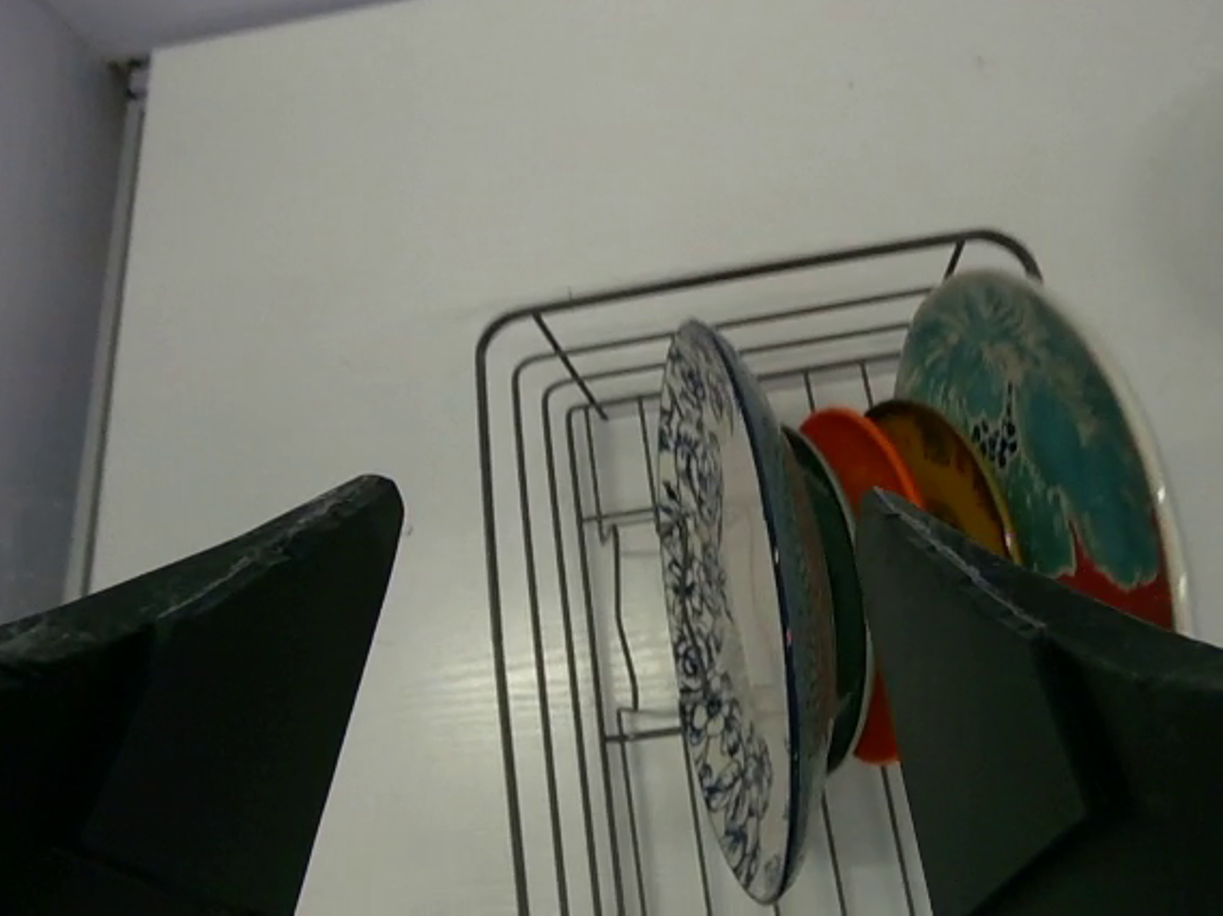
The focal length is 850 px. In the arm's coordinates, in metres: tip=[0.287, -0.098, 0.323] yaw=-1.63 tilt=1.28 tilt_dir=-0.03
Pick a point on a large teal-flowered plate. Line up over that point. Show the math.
Large teal-flowered plate: pixel (1032, 424)
Where the gripper would land: (700, 664)
Error right in the image ≈ 0.131 m
Error up in the image ≈ 0.074 m
Image right, in the arm's axes = (cos(yaw), sin(yaw)) = (cos(-1.63), sin(-1.63)) = (-0.059, -0.998)
Image up, in the arm's axes = (-sin(yaw), cos(yaw)) = (0.998, -0.059)
Move = error right * image right + error up * image up = 0.131 * (-0.059, -0.998) + 0.074 * (0.998, -0.059) = (0.066, -0.135) m
Goal = tip + move = (0.287, -0.098) + (0.066, -0.135) = (0.353, -0.233) m
Length of the move = sqrt(0.066^2 + (-0.135)^2) = 0.150 m
Lined up before the move (within 0.02 m)? 0.150 >= 0.02, so no
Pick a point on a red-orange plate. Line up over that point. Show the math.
Red-orange plate: pixel (854, 461)
Where the gripper would land: (700, 664)
Error right in the image ≈ 0.067 m
Error up in the image ≈ 0.069 m
Image right, in the arm's axes = (cos(yaw), sin(yaw)) = (cos(-1.63), sin(-1.63)) = (-0.059, -0.998)
Image up, in the arm's axes = (-sin(yaw), cos(yaw)) = (0.998, -0.059)
Move = error right * image right + error up * image up = 0.067 * (-0.059, -0.998) + 0.069 * (0.998, -0.059) = (0.065, -0.071) m
Goal = tip + move = (0.287, -0.098) + (0.065, -0.071) = (0.352, -0.169) m
Length of the move = sqrt(0.065^2 + (-0.071)^2) = 0.096 m
Lined up before the move (within 0.02 m)? 0.096 >= 0.02, so no
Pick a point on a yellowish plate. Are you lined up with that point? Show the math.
Yellowish plate: pixel (946, 484)
Where the gripper would land: (700, 664)
Error right in the image ≈ 0.102 m
Error up in the image ≈ 0.057 m
Image right, in the arm's axes = (cos(yaw), sin(yaw)) = (cos(-1.63), sin(-1.63)) = (-0.059, -0.998)
Image up, in the arm's axes = (-sin(yaw), cos(yaw)) = (0.998, -0.059)
Move = error right * image right + error up * image up = 0.102 * (-0.059, -0.998) + 0.057 * (0.998, -0.059) = (0.051, -0.105) m
Goal = tip + move = (0.287, -0.098) + (0.051, -0.105) = (0.338, -0.203) m
Length of the move = sqrt(0.051^2 + (-0.105)^2) = 0.117 m
Lined up (within 0.02 m)? 0.117 >= 0.02, so no
